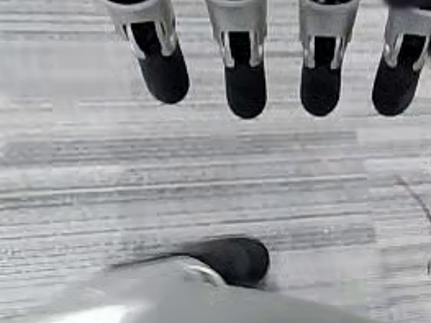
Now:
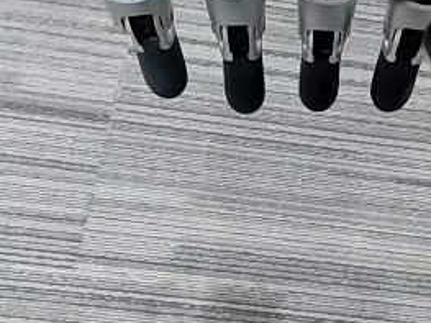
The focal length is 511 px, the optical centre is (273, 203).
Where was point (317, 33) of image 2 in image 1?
on the gripper
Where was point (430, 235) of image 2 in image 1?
hidden
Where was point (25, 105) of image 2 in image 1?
out of view
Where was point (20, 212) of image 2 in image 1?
out of view
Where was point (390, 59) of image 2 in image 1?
on the gripper
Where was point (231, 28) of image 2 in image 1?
on the gripper
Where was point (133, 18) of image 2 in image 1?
on the gripper
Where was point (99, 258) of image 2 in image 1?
out of view
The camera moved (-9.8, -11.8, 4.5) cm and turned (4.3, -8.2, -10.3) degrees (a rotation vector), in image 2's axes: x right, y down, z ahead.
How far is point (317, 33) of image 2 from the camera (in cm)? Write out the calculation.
Same point in image 1: it moves with the camera, so can't triangulate
Depth ~ 16.3 cm
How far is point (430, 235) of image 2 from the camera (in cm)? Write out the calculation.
Same point in image 1: hidden, so can't triangulate
Depth ~ 62.3 cm
